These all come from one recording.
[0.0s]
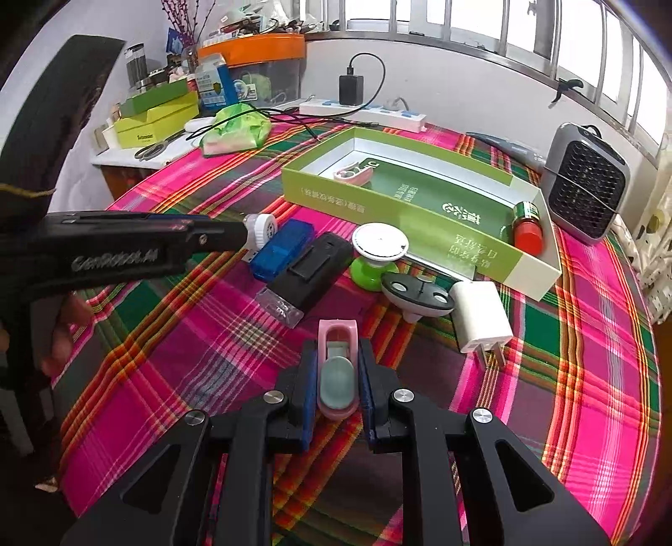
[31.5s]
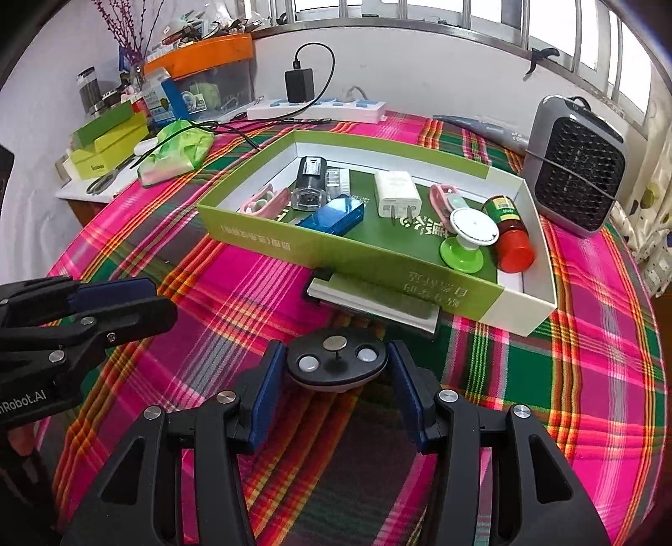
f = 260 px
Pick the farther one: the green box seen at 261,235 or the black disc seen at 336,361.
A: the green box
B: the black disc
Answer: A
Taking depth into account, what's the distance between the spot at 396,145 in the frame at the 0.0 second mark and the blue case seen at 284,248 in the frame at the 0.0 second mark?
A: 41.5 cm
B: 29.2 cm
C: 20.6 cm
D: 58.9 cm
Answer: C
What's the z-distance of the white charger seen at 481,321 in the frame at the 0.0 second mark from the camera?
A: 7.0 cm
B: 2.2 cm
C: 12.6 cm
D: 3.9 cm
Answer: C
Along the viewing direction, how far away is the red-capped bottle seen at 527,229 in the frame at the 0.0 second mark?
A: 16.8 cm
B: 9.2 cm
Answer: A
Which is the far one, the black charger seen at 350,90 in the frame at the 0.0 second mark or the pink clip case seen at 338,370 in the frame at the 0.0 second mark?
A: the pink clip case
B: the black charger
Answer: B
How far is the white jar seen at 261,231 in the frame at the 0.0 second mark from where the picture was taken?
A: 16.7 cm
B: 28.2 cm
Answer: A
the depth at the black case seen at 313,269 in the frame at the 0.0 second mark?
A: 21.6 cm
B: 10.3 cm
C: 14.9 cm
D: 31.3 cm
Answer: C
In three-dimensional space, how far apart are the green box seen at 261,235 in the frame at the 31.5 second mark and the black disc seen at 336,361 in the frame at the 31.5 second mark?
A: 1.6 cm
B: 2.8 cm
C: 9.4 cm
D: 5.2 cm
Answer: C
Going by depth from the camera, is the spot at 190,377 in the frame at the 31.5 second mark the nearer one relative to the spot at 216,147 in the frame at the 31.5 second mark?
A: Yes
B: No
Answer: A
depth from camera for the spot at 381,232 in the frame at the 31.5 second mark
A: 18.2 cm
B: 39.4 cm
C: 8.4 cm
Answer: A
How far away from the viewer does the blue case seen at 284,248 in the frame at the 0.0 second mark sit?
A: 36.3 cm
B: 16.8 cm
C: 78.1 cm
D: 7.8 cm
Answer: B
